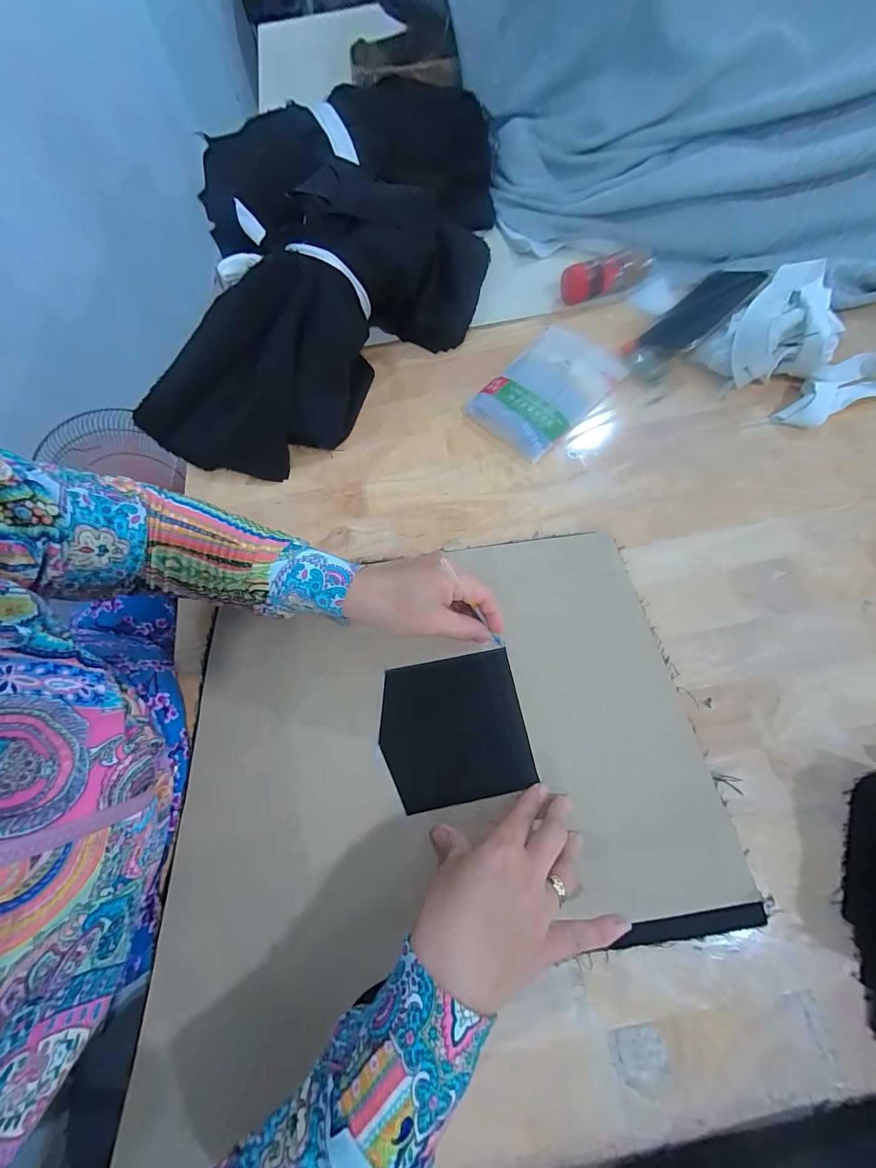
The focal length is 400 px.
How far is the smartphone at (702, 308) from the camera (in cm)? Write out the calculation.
Edges: (658, 353), (755, 271)
True size parallel to the image plane ≈ 15.0 cm
Apparent size = sqrt((755 - 658)^2 + (353 - 271)^2) = 127 px
Distance = focal length * true size / apparent size = 400 * 15.0 / 127 = 47.2 cm
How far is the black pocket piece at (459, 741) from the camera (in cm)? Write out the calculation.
Edges: (379, 747), (523, 715)
True size parallel to the image plane ≈ 12.6 cm
Apparent size = sqrt((523 - 379)^2 + (747 - 715)^2) = 148 px
Distance = focal length * true size / apparent size = 400 * 12.6 / 148 = 34.1 cm
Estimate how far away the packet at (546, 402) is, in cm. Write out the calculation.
Edges: (496, 438), (597, 345)
True size parallel to the image plane ≈ 16.2 cm
Apparent size = sqrt((597 - 496)^2 + (438 - 345)^2) = 137 px
Distance = focal length * true size / apparent size = 400 * 16.2 / 137 = 47.3 cm
